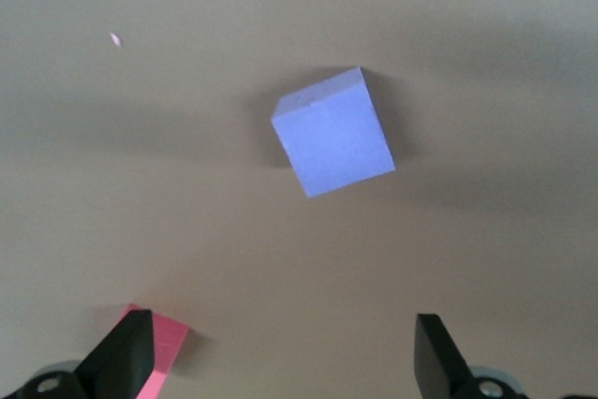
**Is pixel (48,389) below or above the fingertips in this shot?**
Below.

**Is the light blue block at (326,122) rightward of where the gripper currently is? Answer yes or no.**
Yes.

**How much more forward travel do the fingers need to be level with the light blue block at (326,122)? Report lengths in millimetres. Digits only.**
120

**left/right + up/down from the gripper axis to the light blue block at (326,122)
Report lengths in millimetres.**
right 18, up 80

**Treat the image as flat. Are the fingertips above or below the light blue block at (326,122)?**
Below.

